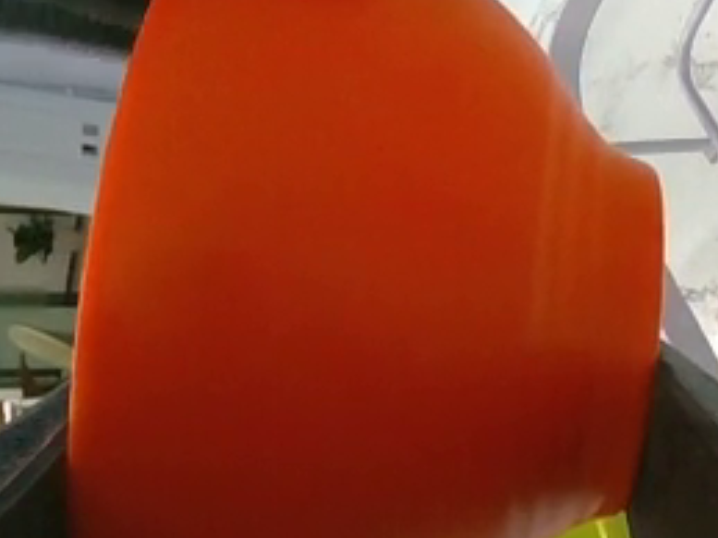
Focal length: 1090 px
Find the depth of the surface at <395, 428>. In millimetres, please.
Depth: 107 mm.
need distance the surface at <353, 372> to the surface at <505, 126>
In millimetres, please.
The distance is about 32 mm.
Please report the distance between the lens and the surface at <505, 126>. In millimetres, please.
I'd estimate 116 mm.
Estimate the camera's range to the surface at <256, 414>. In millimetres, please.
103 mm or so.
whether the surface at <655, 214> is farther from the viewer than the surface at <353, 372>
yes
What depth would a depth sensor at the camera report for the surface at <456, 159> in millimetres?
I'd estimate 111 mm.
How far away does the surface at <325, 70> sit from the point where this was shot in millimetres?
The surface at <325, 70> sits about 109 mm away.
